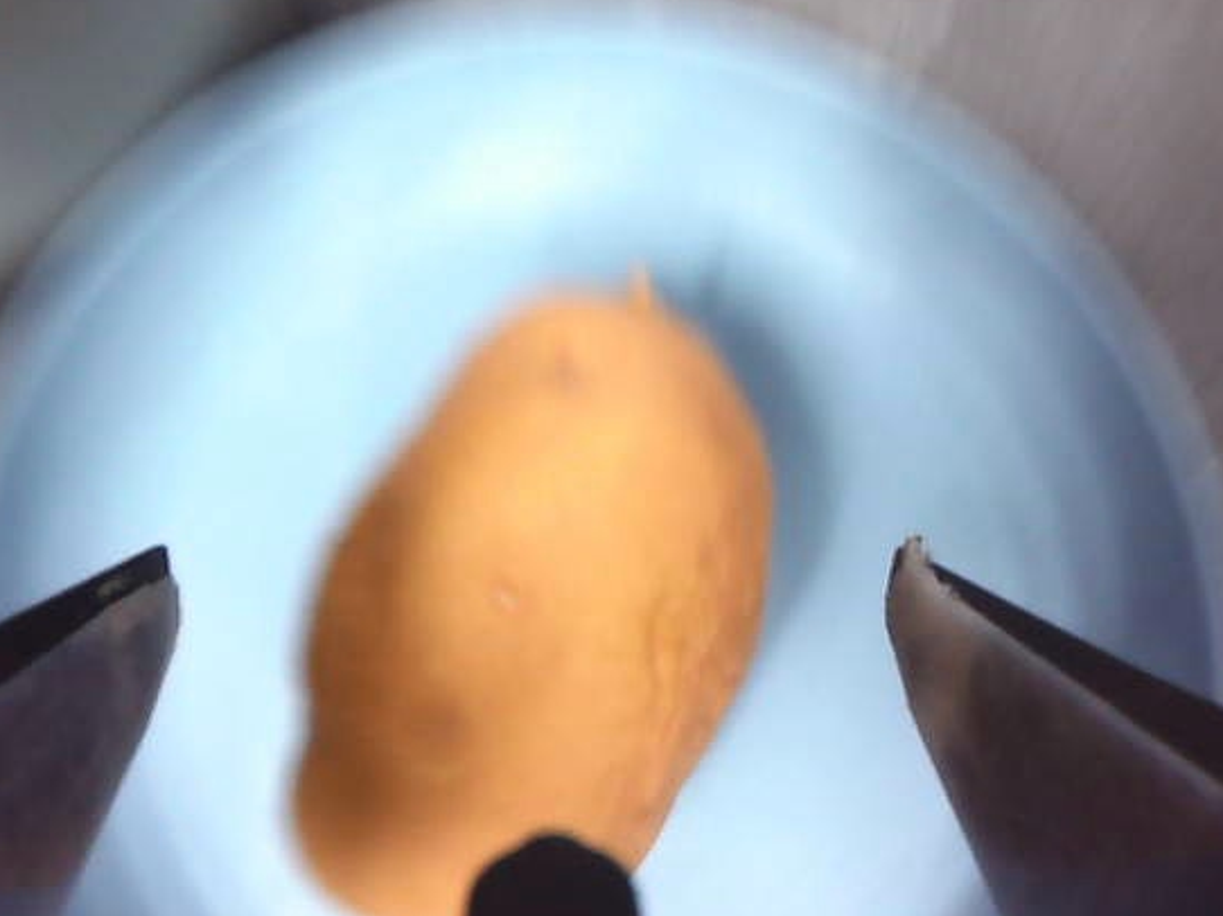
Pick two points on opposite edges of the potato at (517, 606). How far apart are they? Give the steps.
Physical size ≈ 5.6 cm
Edges: (353, 513), (720, 722)
Apparent size = sqrt((720 - 353)^2 + (722 - 513)^2) = 422 px
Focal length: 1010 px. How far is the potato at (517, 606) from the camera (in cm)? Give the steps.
Depth = focal length * physical size / apparent size = 1010 * 5.6 / 422 = 13.4 cm
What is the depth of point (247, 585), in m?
0.185
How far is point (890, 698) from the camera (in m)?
0.116
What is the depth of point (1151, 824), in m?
0.077
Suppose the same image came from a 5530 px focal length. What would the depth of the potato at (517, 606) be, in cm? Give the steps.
Depth = focal length * physical size / apparent size = 5530 * 5.6 / 422 = 73.4 cm
